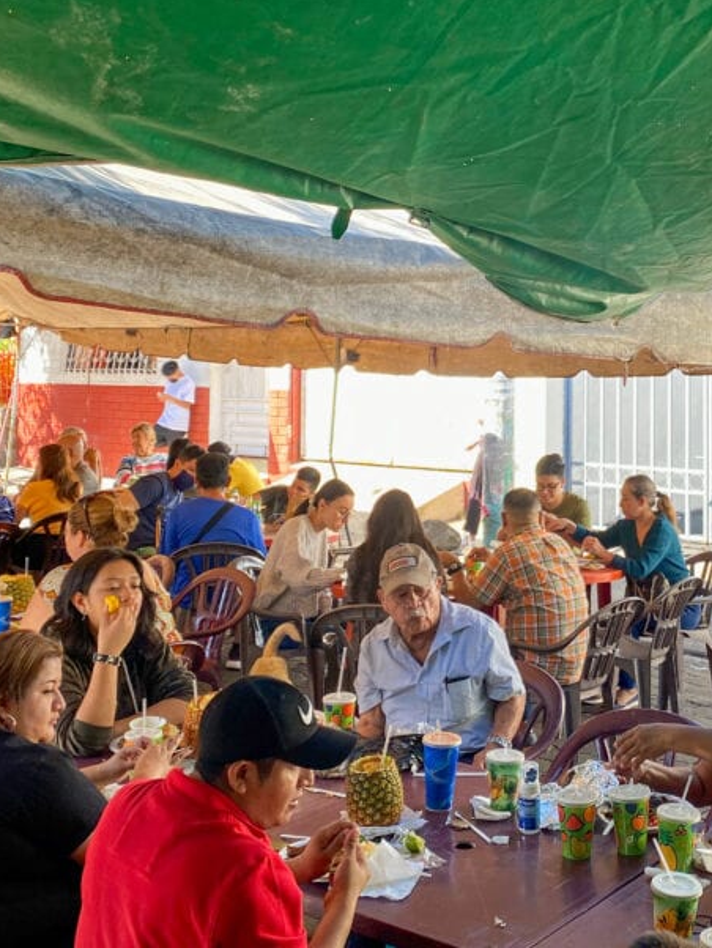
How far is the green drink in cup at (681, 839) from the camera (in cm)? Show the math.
Endpoints: (686, 801), (673, 869)
True span ≈ 17.7 cm
Apparent span = √((686 − 673)² + (869 − 801)²) = 69 px
Focal length ≈ 1150 px
Depth = focal length × true span ÷ apparent span = 1150 × 17.7 ÷ 69 = 295.0 cm
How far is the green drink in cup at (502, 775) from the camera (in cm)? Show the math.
Endpoints: (507, 746), (495, 810)
True span ≈ 19.0 cm
Apparent span = √((507 − 495)² + (810 − 746)²) = 65 px
Depth = focal length × true span ÷ apparent span = 1150 × 19.0 ÷ 65 = 336.2 cm
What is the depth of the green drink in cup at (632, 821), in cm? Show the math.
Endpoints: (629, 783), (629, 859)
True span ≈ 20.3 cm
Apparent span = 859 − 783 = 76 px
Depth = focal length × true span ÷ apparent span = 1150 × 20.3 ÷ 76 = 307.2 cm
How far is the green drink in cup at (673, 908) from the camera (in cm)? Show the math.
Endpoints: (678, 871), (678, 937)
True span ≈ 15.3 cm
Apparent span = 937 − 871 = 66 px
Depth = focal length × true span ÷ apparent span = 1150 × 15.3 ÷ 66 = 266.6 cm
